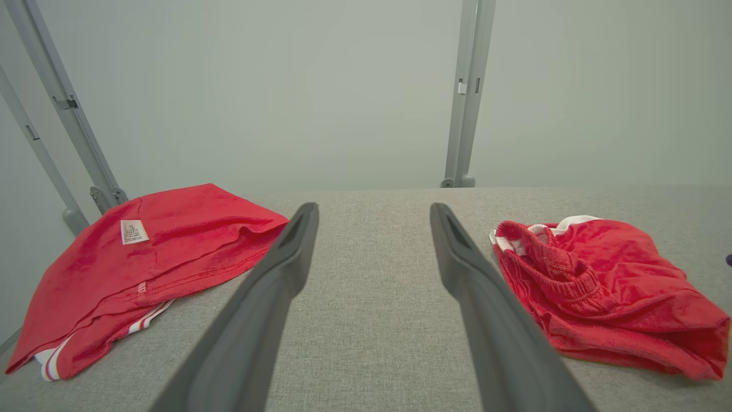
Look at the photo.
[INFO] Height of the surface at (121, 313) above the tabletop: 15 mm
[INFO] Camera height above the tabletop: 234 mm
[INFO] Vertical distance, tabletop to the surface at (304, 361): 0 mm
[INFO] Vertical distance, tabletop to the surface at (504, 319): 175 mm
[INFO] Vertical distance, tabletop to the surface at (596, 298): 42 mm
